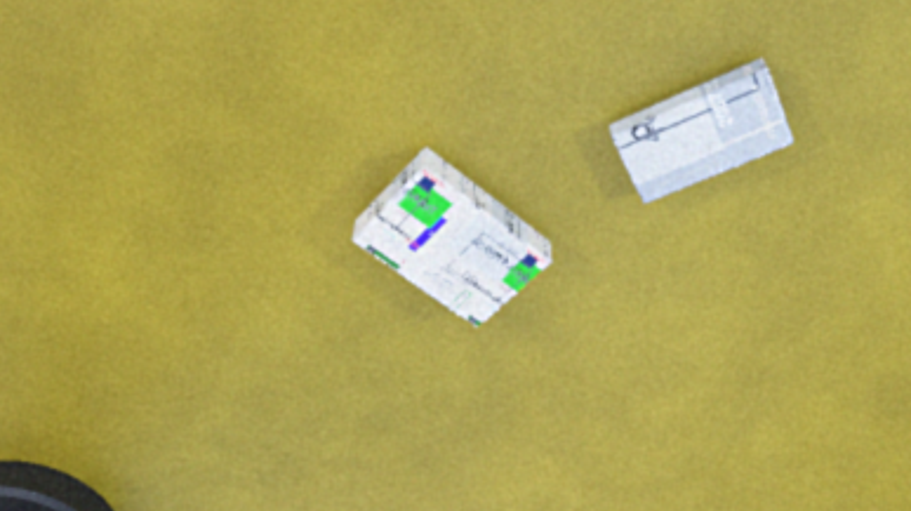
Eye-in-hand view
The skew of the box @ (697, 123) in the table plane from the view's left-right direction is 28°.
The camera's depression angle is 55°.
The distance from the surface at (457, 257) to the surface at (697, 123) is 10 cm.
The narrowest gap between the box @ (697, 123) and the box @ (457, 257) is 4 cm.
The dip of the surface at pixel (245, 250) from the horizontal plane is 0°.
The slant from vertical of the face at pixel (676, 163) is 90°.
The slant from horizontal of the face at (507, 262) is 0°.
